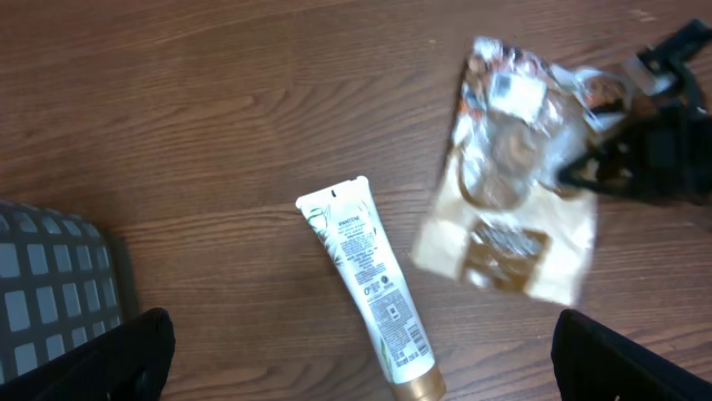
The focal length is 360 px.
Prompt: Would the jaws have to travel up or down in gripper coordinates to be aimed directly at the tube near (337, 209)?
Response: You'd move down.

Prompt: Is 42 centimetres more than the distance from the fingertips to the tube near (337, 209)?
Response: Yes.

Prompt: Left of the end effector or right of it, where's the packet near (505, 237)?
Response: The answer is right.

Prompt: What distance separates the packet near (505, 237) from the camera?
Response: About 35.7 centimetres.

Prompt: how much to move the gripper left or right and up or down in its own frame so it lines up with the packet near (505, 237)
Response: It's 14.6 centimetres right and 11.7 centimetres down.

